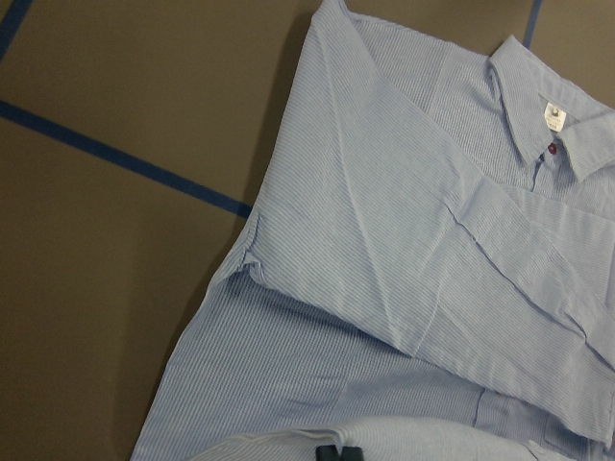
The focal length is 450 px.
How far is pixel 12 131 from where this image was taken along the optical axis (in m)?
0.28

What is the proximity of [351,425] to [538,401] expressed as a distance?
0.929 feet

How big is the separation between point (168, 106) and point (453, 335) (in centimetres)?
29.4

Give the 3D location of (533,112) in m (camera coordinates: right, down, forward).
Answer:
(0.226, -0.120, 0.446)

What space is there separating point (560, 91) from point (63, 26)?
462 millimetres

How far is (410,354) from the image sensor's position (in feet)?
1.20

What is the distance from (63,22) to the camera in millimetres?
301

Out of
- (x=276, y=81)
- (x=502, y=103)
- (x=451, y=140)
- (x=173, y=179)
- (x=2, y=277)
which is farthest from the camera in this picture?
(x=502, y=103)

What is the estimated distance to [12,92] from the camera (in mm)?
286

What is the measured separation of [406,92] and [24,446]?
38.3cm

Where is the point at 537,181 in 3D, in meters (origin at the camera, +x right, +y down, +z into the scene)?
(0.227, -0.052, 0.442)

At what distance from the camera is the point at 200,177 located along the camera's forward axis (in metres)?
0.33

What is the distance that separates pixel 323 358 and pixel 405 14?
1.022 feet

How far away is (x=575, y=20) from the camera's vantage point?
0.49 m

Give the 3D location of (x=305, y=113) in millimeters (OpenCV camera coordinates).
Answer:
(-2, -89, 332)

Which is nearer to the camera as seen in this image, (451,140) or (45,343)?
(45,343)

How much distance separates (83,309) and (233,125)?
0.17m

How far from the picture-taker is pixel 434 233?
0.39 metres

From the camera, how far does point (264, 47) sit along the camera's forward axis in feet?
1.16

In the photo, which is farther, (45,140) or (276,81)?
(276,81)

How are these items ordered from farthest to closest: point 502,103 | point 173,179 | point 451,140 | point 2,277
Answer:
point 502,103
point 451,140
point 173,179
point 2,277

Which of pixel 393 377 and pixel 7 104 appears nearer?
pixel 7 104

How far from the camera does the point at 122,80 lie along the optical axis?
1.023ft
